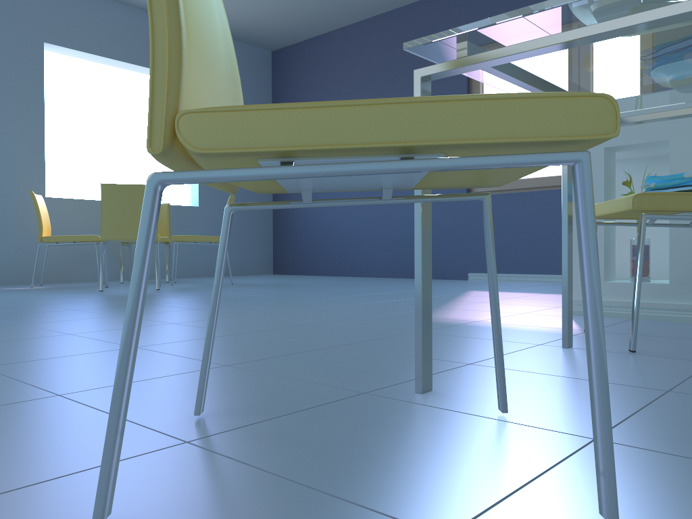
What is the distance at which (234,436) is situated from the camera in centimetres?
79

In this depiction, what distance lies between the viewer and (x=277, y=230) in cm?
669

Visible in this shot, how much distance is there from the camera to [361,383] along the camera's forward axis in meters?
1.11

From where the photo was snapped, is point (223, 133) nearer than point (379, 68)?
Yes

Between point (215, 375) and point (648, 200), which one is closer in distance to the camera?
point (215, 375)

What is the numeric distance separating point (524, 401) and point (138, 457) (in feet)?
1.95

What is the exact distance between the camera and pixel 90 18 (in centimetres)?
519

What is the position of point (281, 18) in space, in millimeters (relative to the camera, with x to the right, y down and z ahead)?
(-622, -2321, 5774)

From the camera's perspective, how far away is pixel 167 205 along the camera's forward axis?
5402 mm

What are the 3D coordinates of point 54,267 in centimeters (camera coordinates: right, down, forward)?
(-242, 7, 497)

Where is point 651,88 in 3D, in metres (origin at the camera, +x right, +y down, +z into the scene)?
(0.63, -0.35, 1.24)

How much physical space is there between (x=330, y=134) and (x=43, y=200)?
15.4 feet

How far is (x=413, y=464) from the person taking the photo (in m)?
0.68

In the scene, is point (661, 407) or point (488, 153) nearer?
point (488, 153)

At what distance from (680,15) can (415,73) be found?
403 millimetres

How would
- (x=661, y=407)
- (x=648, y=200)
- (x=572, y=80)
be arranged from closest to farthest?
(x=661, y=407) → (x=572, y=80) → (x=648, y=200)

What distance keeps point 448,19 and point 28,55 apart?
11.4ft

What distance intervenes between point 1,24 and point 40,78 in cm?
46

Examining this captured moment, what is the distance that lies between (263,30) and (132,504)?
6.10 m

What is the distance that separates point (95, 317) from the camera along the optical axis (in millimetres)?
2294

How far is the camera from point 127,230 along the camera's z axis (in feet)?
12.9

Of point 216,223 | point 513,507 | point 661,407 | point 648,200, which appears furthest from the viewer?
point 216,223

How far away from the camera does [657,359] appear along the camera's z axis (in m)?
1.33
